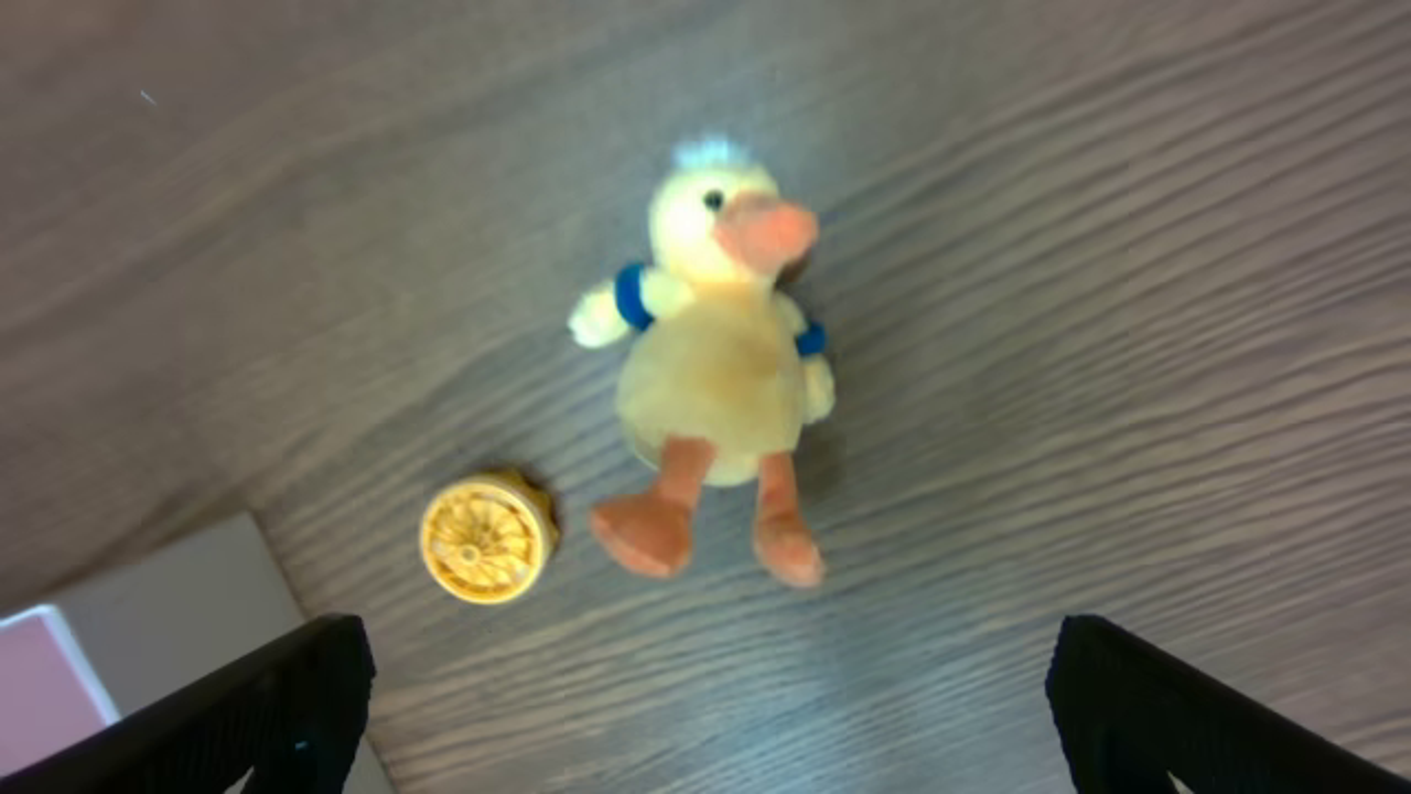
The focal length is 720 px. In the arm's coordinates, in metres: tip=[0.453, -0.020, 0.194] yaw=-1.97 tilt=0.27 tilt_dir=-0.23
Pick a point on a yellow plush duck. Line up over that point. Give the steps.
Yellow plush duck: at (728, 378)
Spot straight below the gripper: (721, 438)
Offset right in the image ≈ 0.002 m
Offset up in the image ≈ 0.018 m
Image right, in the arm's axes = (cos(yaw), sin(yaw)) = (cos(-1.97), sin(-1.97)) = (-0.389, -0.921)
Image up, in the arm's axes = (-sin(yaw), cos(yaw)) = (0.921, -0.389)
Move = offset right · image right + offset up · image up = 0.002 · (-0.389, -0.921) + 0.018 · (0.921, -0.389) = (0.016, -0.009) m
Target = tip + move = (0.453, -0.020) + (0.016, -0.009) = (0.469, -0.029) m
Distance to move = √(0.016² + (-0.009)²) = 0.018 m
Already lined up (within 0.02 m)? 0.018 < 0.02, so yes
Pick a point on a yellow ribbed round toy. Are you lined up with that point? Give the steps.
Yellow ribbed round toy: at (488, 526)
Spot straight below the gripper: (721, 438)
Offset right in the image ≈ -0.093 m
Offset up in the image ≈ -0.048 m
Image right, in the arm's axes = (cos(yaw), sin(yaw)) = (cos(-1.97), sin(-1.97)) = (-0.389, -0.921)
Image up, in the arm's axes = (-sin(yaw), cos(yaw)) = (0.921, -0.389)
Move = offset right · image right + offset up · image up = -0.093 · (-0.389, -0.921) + (-0.048) · (0.921, -0.389) = (-0.008, 0.104) m
Target = tip + move = (0.453, -0.020) + (-0.008, 0.104) = (0.445, 0.084) m
Distance to move = √((-0.008)² + 0.104²) = 0.104 m
Lined up (within 0.02 m)? 0.104 ≥ 0.02, so no
